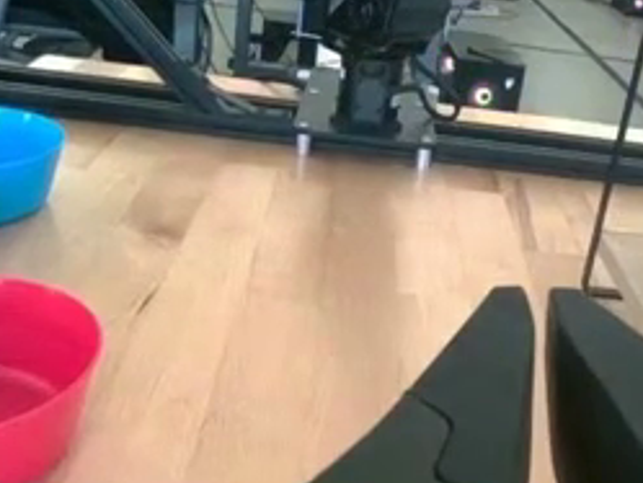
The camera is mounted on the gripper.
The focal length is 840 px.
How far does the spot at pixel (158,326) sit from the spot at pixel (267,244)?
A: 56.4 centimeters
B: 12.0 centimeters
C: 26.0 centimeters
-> B
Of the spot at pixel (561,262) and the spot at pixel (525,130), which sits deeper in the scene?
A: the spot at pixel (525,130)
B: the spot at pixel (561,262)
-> A
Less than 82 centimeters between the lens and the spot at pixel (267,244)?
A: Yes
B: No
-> A
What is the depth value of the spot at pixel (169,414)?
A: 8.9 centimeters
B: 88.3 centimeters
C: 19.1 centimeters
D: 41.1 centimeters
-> D
